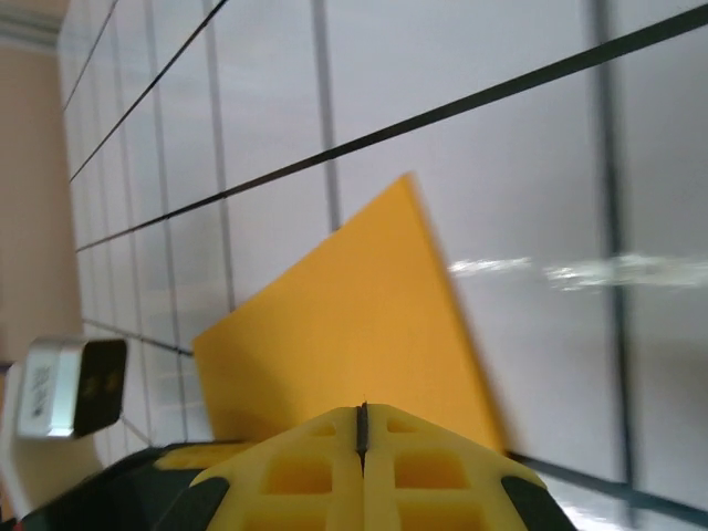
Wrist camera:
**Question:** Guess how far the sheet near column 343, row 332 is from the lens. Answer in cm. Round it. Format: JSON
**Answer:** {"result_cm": 17}

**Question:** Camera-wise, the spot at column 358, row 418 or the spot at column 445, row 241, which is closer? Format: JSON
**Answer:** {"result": "spot at column 358, row 418"}

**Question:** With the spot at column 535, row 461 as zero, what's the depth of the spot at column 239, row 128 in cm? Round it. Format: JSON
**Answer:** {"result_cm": 11}

